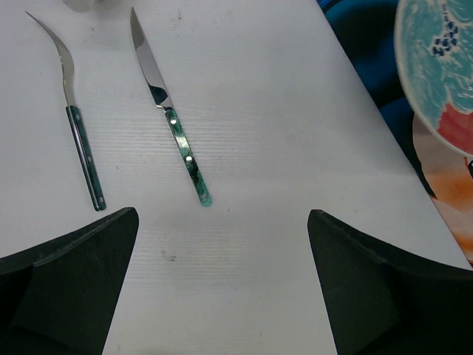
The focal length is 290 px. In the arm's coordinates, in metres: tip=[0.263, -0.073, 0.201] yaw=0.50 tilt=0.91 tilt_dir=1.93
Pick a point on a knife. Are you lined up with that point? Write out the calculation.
Knife: at (160, 92)
Spot straight below the gripper: (201, 199)
Gap right in the image ≈ -0.048 m
Gap up in the image ≈ 0.119 m
Image right, in the arm's axes = (cos(yaw), sin(yaw)) = (cos(0.50), sin(0.50)) = (0.878, 0.479)
Image up, in the arm's axes = (-sin(yaw), cos(yaw)) = (-0.479, 0.878)
Move = gap right · image right + gap up · image up = -0.048 · (0.878, 0.479) + 0.119 · (-0.479, 0.878) = (-0.099, 0.081) m
Goal = tip + move = (0.263, -0.073) + (-0.099, 0.081) = (0.164, 0.008) m
Distance to move = √((-0.099)² + 0.081²) = 0.128 m
Lined up (within 0.02 m)? 0.128 ≥ 0.02, so no
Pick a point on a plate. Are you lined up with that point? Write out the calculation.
Plate: at (434, 29)
Spot straight below the gripper: (201, 199)
Gap right in the image ≈ 0.204 m
Gap up in the image ≈ 0.161 m
Image right, in the arm's axes = (cos(yaw), sin(yaw)) = (cos(0.50), sin(0.50)) = (0.878, 0.479)
Image up, in the arm's axes = (-sin(yaw), cos(yaw)) = (-0.479, 0.878)
Move = gap right · image right + gap up · image up = 0.204 · (0.878, 0.479) + 0.161 · (-0.479, 0.878) = (0.102, 0.239) m
Goal = tip + move = (0.263, -0.073) + (0.102, 0.239) = (0.365, 0.166) m
Distance to move = √(0.102² + 0.239²) = 0.260 m
Lined up (within 0.02 m)? 0.260 ≥ 0.02, so no
